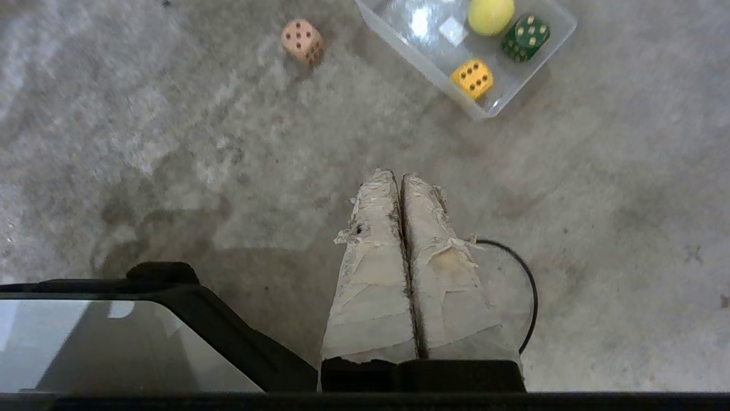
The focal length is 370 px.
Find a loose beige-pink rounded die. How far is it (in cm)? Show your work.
Location: (302, 40)
Endpoints: (292, 55), (314, 27)
Apparent span = √((314 − 292)² + (55 − 27)²) = 36 px
Real span ≈ 5.3 cm
Distance from the camera = focal length × real span / apparent span = 370 × 5.3 / 36 = 54.5 cm
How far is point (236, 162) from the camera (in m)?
0.598
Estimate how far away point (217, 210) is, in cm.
59.9
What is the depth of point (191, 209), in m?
0.602
